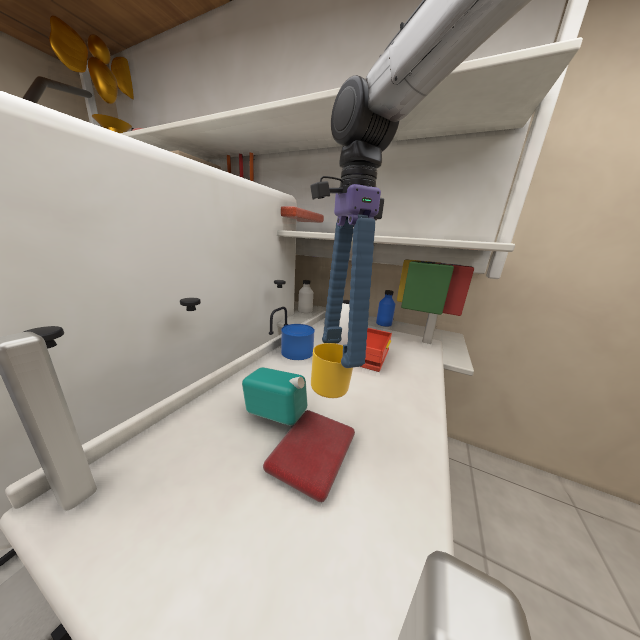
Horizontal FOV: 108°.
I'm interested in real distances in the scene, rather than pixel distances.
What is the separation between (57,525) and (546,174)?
2000 millimetres

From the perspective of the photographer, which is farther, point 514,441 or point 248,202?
point 514,441

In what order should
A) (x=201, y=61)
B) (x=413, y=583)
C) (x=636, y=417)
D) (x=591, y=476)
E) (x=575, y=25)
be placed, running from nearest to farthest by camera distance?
1. (x=413, y=583)
2. (x=575, y=25)
3. (x=636, y=417)
4. (x=591, y=476)
5. (x=201, y=61)

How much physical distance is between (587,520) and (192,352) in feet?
7.02

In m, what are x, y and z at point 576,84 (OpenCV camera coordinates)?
(1.121, -1.029, 1.011)

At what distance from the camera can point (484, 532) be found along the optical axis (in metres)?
1.13

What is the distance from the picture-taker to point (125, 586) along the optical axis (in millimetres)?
325

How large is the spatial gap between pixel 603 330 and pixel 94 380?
214.7 cm

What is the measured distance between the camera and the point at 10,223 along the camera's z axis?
464mm

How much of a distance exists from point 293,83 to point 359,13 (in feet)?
1.51

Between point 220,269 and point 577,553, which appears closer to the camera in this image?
point 220,269

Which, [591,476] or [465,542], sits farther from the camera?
[591,476]

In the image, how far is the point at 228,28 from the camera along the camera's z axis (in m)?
1.54

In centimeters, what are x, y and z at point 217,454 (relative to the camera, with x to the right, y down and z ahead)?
(-23.4, 30.7, 52.7)

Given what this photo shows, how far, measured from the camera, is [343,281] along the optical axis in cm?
51.2

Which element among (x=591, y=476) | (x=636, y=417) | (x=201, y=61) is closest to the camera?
(x=636, y=417)

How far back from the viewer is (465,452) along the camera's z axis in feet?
5.15

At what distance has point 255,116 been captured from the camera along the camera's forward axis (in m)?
1.15

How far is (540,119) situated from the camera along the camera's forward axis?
0.90 m

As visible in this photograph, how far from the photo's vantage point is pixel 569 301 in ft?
3.97

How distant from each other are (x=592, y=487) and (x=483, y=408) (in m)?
0.70

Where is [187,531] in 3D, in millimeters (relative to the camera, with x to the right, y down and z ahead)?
(-223, 355, 389)

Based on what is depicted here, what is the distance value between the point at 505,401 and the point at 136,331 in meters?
1.96
